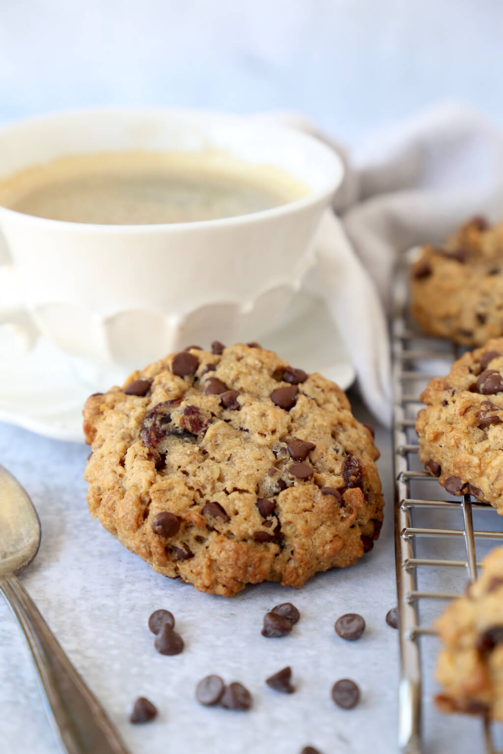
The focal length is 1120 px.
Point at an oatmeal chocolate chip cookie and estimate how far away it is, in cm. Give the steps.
Location: (233, 470)
Edge pixels: (86, 436), (382, 506)
Size in the image = √((382 - 86)² + (506 - 436)²) = 304 px
Physical size ≈ 7.4 cm
Distance = focal length × physical size / size in the image = 1120 × 7.4 / 304 = 27.3 cm
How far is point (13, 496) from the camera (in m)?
0.295
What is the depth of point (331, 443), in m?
0.281
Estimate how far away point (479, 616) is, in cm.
21.7
